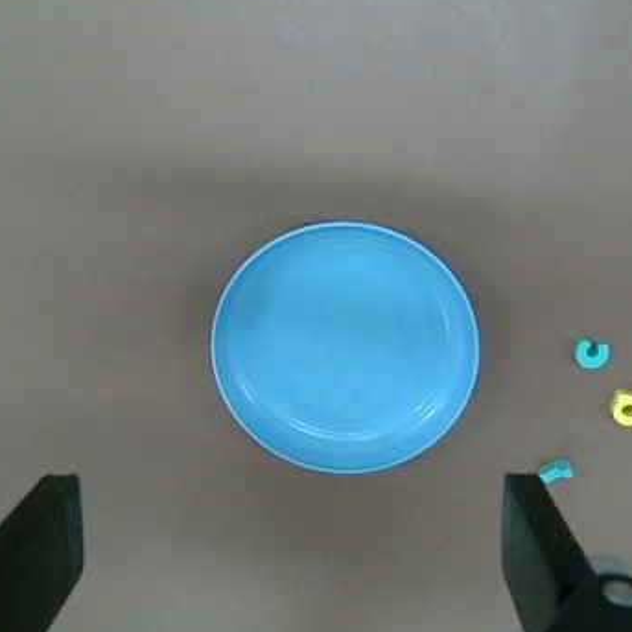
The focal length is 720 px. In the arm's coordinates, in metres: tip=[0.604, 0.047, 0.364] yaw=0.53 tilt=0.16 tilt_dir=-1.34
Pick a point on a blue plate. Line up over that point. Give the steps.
Blue plate: at (343, 339)
Spot straight below the gripper: (348, 185)
Error right in the image: about -0.006 m
Error up in the image: about -0.119 m
Image right, in the arm's axes = (cos(yaw), sin(yaw)) = (cos(0.53), sin(0.53)) = (0.863, 0.506)
Image up, in the arm's axes = (-sin(yaw), cos(yaw)) = (-0.506, 0.863)
Move = error right * image right + error up * image up = -0.006 * (0.863, 0.506) + (-0.119) * (-0.506, 0.863) = (0.055, -0.106) m
Target = tip + move = (0.604, 0.047) + (0.055, -0.106) = (0.659, -0.059) m
Length of the move = sqrt(0.055^2 + (-0.106)^2) = 0.119 m
Lined up before moving (within 0.02 m)? 0.119 >= 0.02, so no
